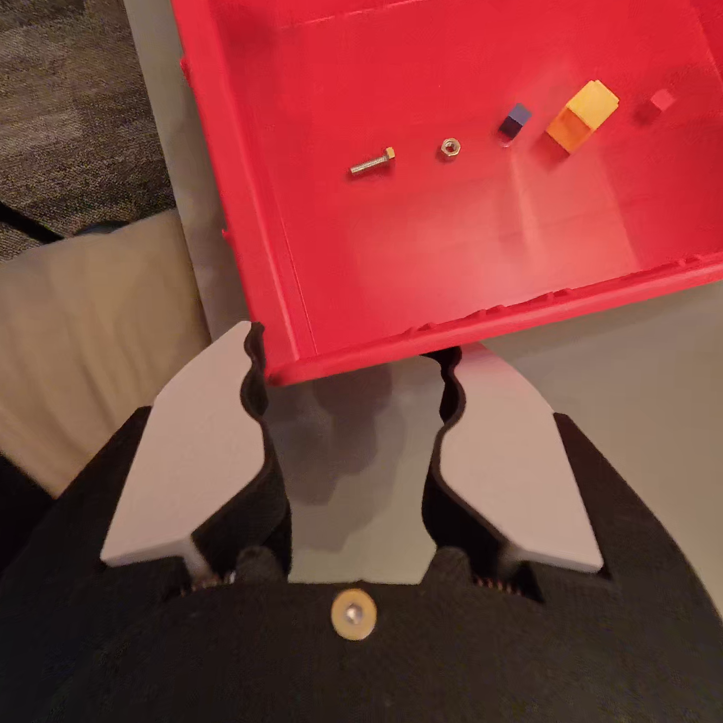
How far back from the lens is the point at (7, 344)?
[1] 7.6in
[2] 3.7in
[3] 1.8in
[4] 0.9in
Answer:
[1]
Estimate the distance that separates the point at (412, 227) and the point at (318, 254).
[1] 2.0in
[2] 0.5in
[3] 0.2in
[4] 1.0in
Answer:
[1]
Which object has the greater depth, the point at (318, 254) or the point at (82, 52)?
[1] the point at (82, 52)
[2] the point at (318, 254)
Answer:
[1]
what depth is the point at (705, 340) at
[1] 8.2in
[2] 20.5in
[3] 12.9in
[4] 5.2in
Answer:
[1]
Who's closer to the camera, the point at (463, 343) or the point at (412, 227)?
[1] the point at (412, 227)
[2] the point at (463, 343)
Answer:
[2]
Compute the depth of the point at (565, 19) in camera coordinates.
[1] 13.9in
[2] 23.8in
[3] 8.1in
Answer:
[3]
